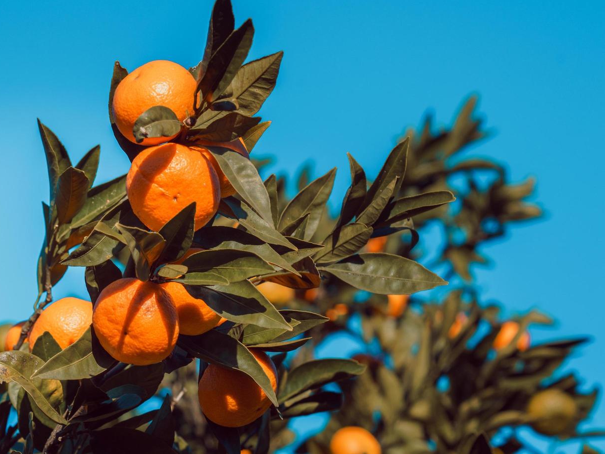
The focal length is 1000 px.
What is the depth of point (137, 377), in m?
0.702
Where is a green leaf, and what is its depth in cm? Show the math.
Position in the image: (384, 273)
Endpoints: (320, 268), (447, 282)
Span in pixels = √((447 - 320)² + (282 - 268)²) = 128 px
Actual span ≈ 9.5 cm
Distance from the camera = focal length · actual span / span in pixels = 1000 · 9.5 / 128 = 74.2 cm
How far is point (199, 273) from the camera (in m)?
0.631
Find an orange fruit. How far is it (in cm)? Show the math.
Position in the image: (172, 185)
Endpoints: (126, 182), (218, 187)
Span in pixels = √((218 - 126)² + (187 - 182)²) = 92 px
Actual span ≈ 5.9 cm
Distance from the camera = focal length · actual span / span in pixels = 1000 · 5.9 / 92 = 64.1 cm
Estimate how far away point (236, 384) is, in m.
0.707
